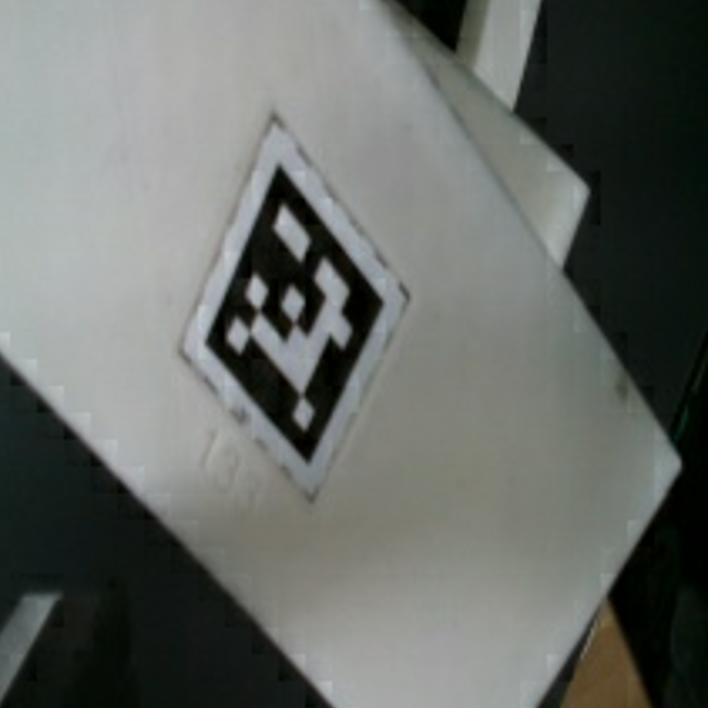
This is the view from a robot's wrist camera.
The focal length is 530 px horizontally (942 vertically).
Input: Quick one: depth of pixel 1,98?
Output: 7.2cm
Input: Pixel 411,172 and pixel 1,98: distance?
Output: 5.6cm
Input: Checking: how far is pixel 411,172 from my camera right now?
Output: 7.7cm
